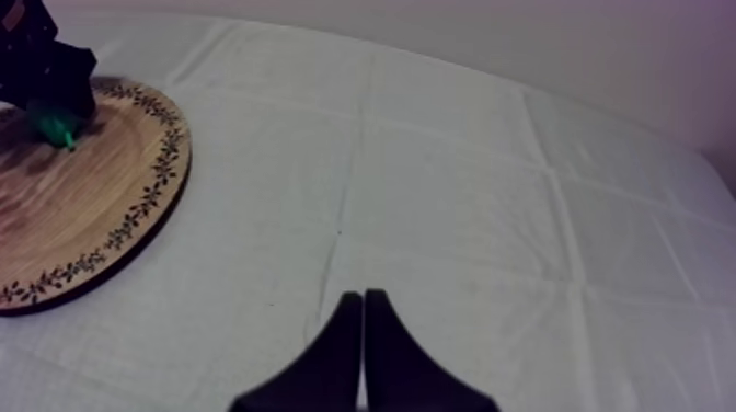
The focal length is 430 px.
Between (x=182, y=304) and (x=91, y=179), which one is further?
(x=91, y=179)

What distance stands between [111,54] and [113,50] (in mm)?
10

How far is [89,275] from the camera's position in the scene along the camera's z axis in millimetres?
247

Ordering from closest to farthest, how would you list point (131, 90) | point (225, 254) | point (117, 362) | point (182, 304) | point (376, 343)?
1. point (376, 343)
2. point (117, 362)
3. point (182, 304)
4. point (225, 254)
5. point (131, 90)

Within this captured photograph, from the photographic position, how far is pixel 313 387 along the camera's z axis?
6.8 centimetres

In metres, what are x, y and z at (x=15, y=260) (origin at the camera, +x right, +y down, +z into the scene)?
(-0.281, 0.041, 0.238)

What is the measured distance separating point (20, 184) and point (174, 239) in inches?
6.95

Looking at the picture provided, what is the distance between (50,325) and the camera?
0.732 ft

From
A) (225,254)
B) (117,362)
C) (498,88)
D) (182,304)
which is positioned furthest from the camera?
(498,88)

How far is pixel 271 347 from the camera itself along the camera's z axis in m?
0.26

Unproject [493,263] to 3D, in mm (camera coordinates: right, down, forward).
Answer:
(98, 48, 360)

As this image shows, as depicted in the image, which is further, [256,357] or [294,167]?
[294,167]

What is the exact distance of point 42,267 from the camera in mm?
242

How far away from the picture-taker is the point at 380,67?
55.1 centimetres

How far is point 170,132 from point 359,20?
0.34 m

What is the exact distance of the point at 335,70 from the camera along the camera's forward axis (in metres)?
0.52

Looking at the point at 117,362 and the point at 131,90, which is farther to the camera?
the point at 131,90

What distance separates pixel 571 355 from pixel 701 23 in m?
0.61

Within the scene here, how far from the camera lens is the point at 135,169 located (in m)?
0.33

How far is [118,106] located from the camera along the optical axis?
38.3cm

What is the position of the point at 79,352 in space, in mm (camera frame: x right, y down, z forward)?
(-199, 96, 218)

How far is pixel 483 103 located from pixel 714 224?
16.09 inches

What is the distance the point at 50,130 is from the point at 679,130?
0.93 meters
